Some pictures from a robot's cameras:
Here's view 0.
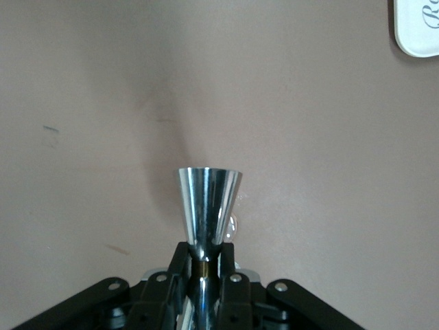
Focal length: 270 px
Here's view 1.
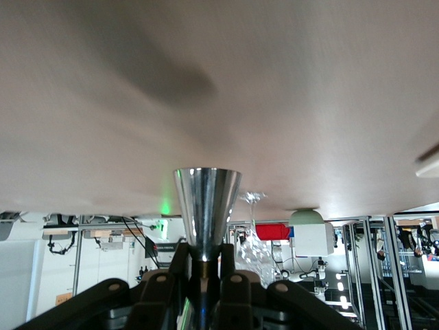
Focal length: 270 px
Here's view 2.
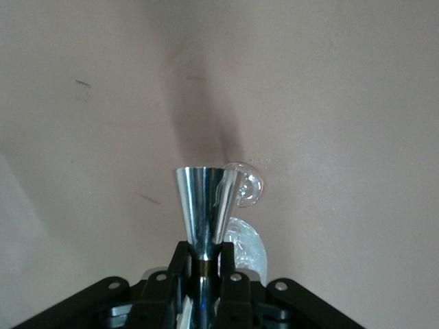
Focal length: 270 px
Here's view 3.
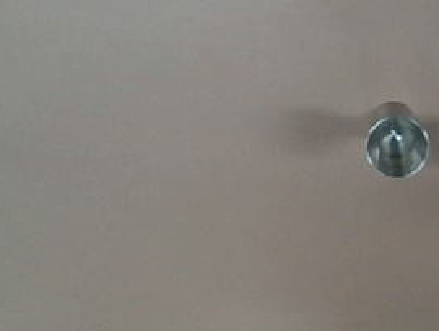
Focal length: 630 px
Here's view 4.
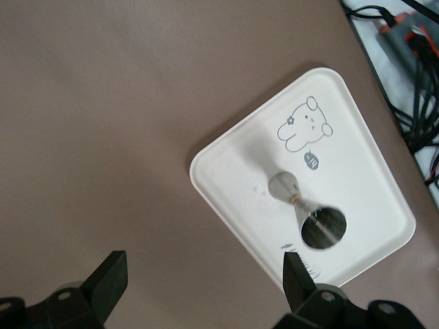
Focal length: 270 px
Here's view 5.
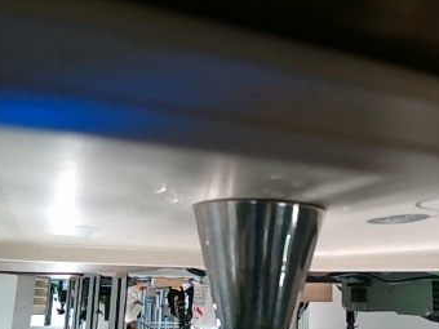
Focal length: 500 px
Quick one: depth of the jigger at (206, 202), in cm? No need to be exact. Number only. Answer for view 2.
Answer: 14
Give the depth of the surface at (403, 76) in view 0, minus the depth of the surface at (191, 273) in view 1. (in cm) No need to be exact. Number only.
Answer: 17
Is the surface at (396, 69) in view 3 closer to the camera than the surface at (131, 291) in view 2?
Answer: Nope
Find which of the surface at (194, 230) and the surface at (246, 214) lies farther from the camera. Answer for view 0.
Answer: surface at (246, 214)
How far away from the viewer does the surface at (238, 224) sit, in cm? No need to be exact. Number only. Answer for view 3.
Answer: 63
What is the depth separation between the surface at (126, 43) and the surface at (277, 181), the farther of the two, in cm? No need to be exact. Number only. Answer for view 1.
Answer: 32
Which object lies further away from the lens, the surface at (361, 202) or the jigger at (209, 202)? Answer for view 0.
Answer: surface at (361, 202)
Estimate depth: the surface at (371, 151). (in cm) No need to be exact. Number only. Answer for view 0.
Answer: 33
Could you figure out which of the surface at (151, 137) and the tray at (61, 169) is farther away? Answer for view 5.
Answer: tray at (61, 169)
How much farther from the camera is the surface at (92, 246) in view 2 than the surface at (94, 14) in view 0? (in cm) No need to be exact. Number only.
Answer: 16
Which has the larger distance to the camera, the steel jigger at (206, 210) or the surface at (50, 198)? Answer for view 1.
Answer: surface at (50, 198)
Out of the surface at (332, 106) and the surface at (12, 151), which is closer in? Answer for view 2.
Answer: surface at (332, 106)
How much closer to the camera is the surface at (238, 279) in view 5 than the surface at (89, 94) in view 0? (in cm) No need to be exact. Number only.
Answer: 19
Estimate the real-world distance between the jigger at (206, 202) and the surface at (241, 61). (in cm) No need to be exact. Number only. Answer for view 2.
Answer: 21
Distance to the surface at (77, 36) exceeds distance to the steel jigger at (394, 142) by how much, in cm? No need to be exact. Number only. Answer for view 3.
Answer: 14
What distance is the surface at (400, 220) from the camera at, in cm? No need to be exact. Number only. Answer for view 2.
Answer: 35
